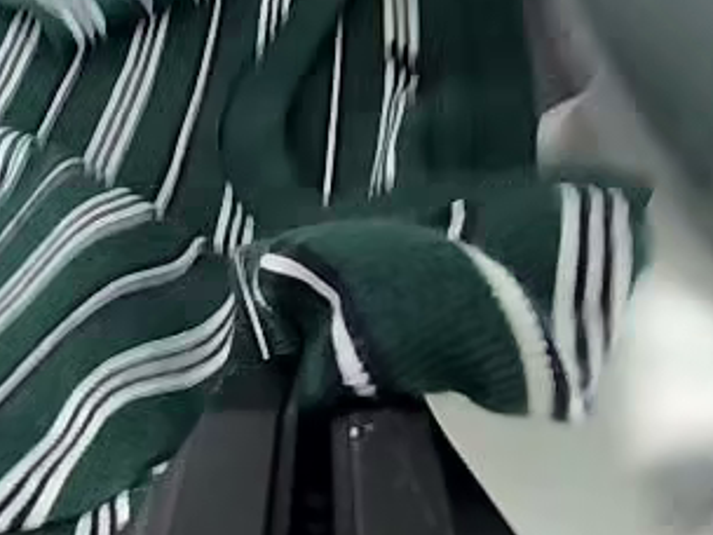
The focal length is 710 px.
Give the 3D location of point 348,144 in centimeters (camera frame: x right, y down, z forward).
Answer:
(-0.2, -3.2, 19.2)

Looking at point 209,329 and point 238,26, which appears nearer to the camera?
point 209,329

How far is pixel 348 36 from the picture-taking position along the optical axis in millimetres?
221

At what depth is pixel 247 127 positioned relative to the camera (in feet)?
0.620

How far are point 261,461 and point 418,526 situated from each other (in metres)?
0.016

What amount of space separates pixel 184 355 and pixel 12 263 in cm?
5.0

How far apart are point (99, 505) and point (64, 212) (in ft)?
0.243

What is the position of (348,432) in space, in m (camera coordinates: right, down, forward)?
(-0.001, 0.017, 0.070)

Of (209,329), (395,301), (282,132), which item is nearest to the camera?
(395,301)

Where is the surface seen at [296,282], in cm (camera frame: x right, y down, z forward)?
(-0.7, 0.2, 8.1)

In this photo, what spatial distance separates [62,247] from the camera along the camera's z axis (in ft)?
0.492

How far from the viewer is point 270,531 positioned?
0.061 metres

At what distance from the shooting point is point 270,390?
75 mm

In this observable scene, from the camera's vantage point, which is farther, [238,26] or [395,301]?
[238,26]

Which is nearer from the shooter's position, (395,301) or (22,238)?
(395,301)

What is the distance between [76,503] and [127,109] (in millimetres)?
113

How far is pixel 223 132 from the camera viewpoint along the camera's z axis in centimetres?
18.8

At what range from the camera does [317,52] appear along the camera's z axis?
0.699 ft

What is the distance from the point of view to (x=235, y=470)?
2.60 inches

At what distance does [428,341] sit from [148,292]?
0.261 ft

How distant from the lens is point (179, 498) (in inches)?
2.51

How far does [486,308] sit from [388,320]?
0.011 meters

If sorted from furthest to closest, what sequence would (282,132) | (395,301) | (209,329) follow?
(282,132)
(209,329)
(395,301)
